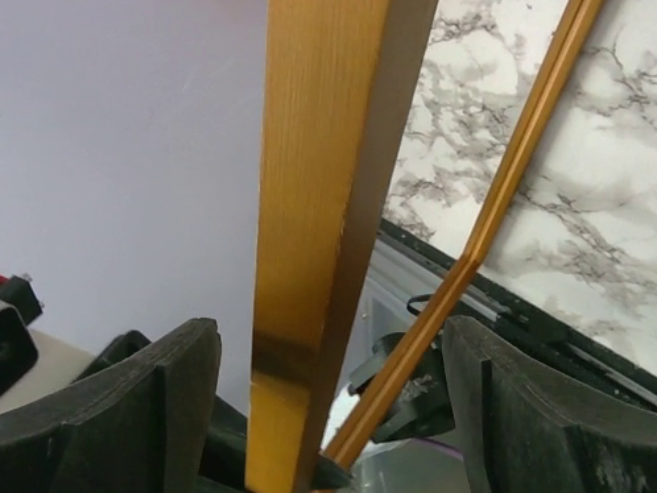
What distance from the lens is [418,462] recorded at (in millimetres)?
705

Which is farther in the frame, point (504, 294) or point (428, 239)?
point (428, 239)

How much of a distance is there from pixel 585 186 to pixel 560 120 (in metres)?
0.05

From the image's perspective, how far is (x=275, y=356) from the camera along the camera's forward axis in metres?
0.14

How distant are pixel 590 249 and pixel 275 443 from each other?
0.31m

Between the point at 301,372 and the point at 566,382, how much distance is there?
7.2 cm

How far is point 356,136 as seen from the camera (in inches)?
3.78

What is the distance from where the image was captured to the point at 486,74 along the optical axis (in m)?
0.45

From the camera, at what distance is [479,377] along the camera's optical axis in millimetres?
100

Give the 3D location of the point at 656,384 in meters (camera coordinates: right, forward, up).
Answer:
(0.233, 0.351, -0.098)

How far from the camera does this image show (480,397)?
9.9 centimetres

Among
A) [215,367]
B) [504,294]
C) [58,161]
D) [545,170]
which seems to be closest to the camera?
[215,367]

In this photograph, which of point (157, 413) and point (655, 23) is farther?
point (655, 23)

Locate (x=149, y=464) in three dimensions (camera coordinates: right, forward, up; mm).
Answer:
(-32, 92, -39)

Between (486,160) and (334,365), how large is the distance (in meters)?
0.37

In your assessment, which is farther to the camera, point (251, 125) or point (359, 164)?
point (251, 125)

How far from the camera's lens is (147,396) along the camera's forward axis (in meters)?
0.09

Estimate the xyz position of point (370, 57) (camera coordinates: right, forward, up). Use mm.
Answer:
(7, 88, 32)

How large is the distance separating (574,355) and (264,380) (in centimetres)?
35.3

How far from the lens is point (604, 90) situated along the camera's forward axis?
1.131 feet

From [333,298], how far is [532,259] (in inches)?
14.20

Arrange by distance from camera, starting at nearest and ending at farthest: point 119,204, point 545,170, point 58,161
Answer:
1. point 545,170
2. point 58,161
3. point 119,204

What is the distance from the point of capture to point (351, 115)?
3.71 inches
